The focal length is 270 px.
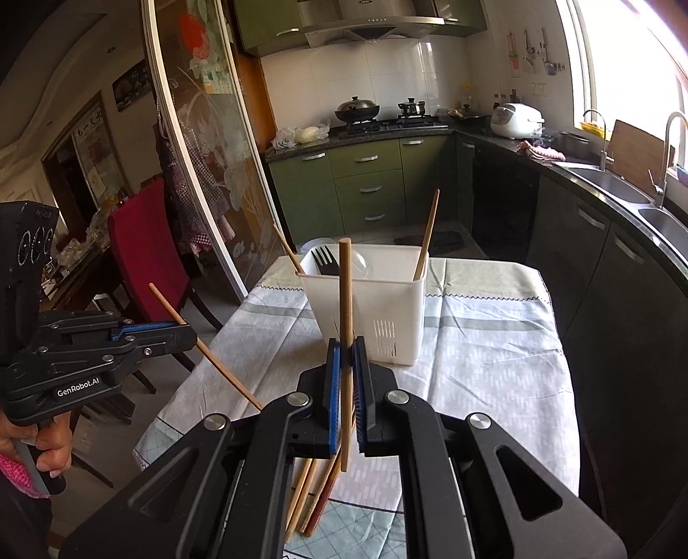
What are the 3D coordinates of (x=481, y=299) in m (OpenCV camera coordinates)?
(0.244, 0.027, 0.416)

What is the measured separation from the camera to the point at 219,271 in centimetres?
210.0

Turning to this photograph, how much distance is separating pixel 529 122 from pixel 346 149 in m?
1.154

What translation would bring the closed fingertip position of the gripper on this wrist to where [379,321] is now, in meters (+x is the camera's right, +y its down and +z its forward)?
(0.042, 0.007, 0.175)

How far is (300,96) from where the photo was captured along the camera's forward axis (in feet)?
5.678

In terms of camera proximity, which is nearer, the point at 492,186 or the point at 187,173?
the point at 187,173

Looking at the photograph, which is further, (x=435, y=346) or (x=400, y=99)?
(x=400, y=99)

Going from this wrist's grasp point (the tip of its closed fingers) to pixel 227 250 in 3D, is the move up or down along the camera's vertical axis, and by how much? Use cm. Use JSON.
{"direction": "up", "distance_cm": 17.2}

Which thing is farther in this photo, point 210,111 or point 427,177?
point 427,177

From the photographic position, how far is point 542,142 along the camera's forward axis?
0.975 metres

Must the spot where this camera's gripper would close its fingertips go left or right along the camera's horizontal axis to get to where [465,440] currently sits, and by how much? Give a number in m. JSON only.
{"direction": "right", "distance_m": 0.035}

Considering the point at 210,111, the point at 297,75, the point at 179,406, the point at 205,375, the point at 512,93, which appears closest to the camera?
the point at 179,406

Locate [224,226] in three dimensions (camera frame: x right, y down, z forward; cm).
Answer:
(-50.3, -24.7, 104.0)

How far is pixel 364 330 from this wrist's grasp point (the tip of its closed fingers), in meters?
0.199

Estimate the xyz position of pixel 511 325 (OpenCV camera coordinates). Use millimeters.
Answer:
(272, 66, 360)

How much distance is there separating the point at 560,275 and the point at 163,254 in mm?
1702

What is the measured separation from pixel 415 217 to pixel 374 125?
74.8cm

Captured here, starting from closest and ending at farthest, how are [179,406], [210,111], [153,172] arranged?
[179,406]
[210,111]
[153,172]

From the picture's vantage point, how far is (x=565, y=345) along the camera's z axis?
30.20 inches

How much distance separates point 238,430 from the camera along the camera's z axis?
0.070 metres

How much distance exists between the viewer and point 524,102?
3.676 ft

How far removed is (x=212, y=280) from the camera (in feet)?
6.624

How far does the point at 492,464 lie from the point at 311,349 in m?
0.379

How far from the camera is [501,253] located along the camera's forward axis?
50.50 inches

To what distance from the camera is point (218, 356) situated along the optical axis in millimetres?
429

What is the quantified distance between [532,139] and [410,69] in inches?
46.89

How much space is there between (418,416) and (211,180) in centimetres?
114.1
